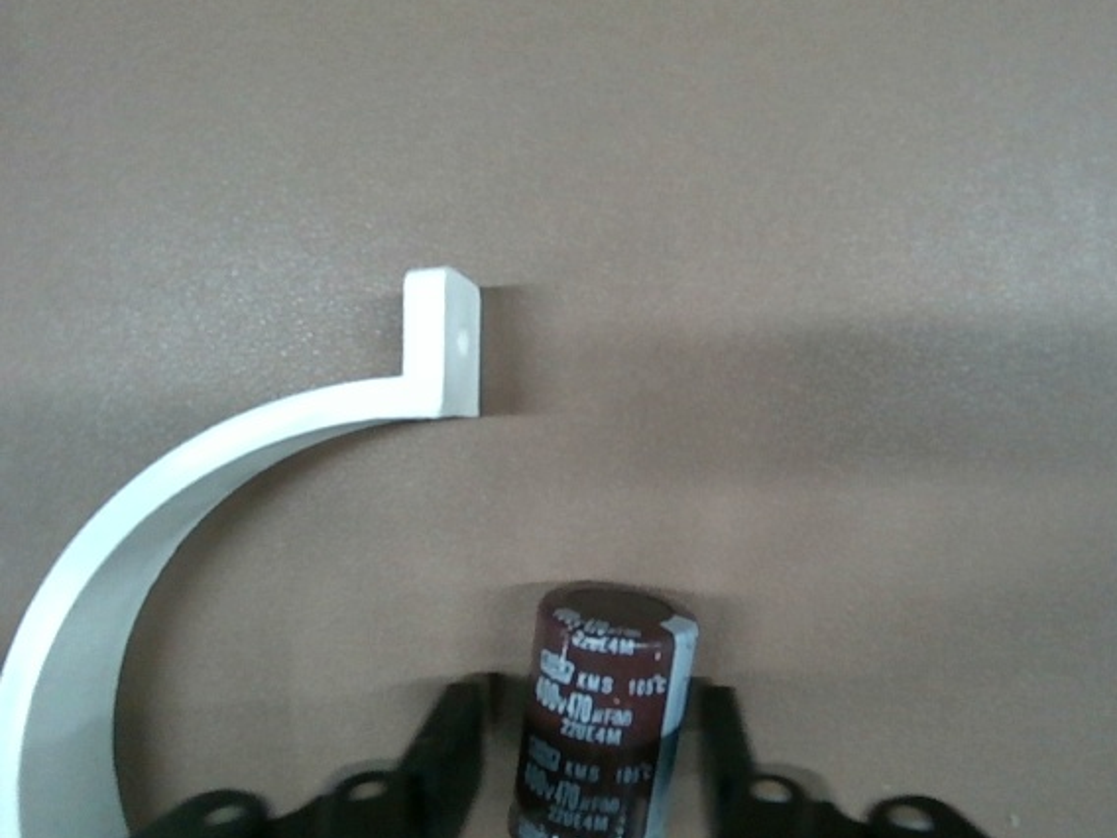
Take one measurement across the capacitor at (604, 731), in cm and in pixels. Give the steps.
Real size ≈ 2.8 cm
Edge pixels: (524, 719), (678, 743)
Apparent size = √((678 − 524)² + (743 − 719)²) = 156 px
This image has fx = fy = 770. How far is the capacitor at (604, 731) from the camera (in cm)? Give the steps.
Distance from the camera = focal length × real size / apparent size = 770 × 2.8 / 156 = 13.8 cm
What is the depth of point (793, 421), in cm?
15.2
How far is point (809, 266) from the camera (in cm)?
14.8
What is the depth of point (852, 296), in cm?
14.8
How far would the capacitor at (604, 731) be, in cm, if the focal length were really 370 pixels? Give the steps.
Distance from the camera = focal length × real size / apparent size = 370 × 2.8 / 156 = 6.6 cm
